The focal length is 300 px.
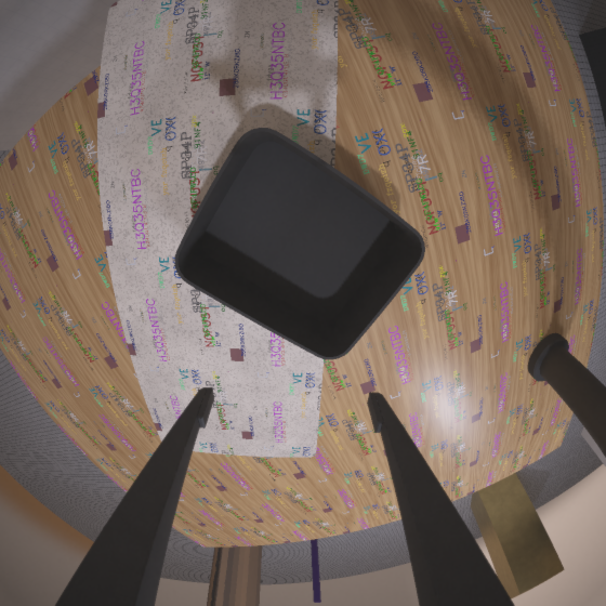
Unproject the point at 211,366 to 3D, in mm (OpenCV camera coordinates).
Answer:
(-123, 85, 384)

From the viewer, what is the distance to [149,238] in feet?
1.02

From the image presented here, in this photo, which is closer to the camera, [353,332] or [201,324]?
[353,332]

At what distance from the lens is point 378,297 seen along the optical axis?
0.936 feet

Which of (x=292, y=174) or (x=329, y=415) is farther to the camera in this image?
(x=329, y=415)

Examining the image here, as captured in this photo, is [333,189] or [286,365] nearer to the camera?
[333,189]

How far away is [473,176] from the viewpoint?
289 millimetres

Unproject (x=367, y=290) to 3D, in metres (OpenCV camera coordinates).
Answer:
(0.069, -0.013, 0.315)

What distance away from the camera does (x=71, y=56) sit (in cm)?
32.0

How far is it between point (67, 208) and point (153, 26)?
0.24m

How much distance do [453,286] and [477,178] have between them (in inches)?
5.42

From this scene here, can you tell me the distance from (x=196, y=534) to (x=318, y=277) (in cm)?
81.7

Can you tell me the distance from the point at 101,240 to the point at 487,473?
885 millimetres

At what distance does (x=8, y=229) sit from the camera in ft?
0.94

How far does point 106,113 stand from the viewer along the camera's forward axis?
24.4 cm

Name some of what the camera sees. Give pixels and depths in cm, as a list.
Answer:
- bin (297, 246): 31.8 cm

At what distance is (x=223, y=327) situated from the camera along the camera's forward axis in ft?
1.18

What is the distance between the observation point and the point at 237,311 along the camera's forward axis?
26.5 cm
